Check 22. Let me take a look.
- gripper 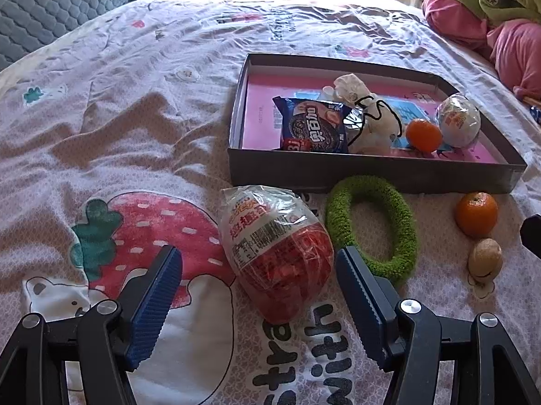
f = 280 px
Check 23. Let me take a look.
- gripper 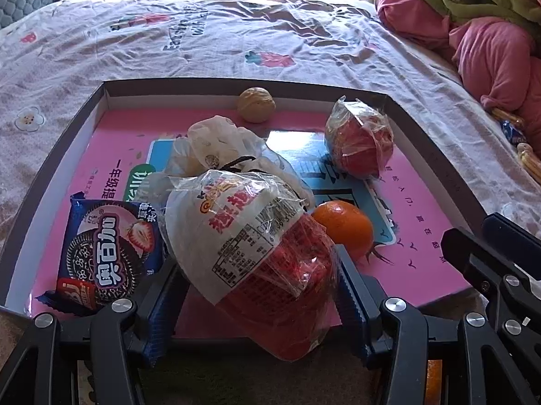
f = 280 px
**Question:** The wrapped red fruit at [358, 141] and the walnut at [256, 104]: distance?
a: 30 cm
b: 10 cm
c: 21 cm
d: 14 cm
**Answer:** b: 10 cm

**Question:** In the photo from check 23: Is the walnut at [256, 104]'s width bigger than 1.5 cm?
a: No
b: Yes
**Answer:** b: Yes

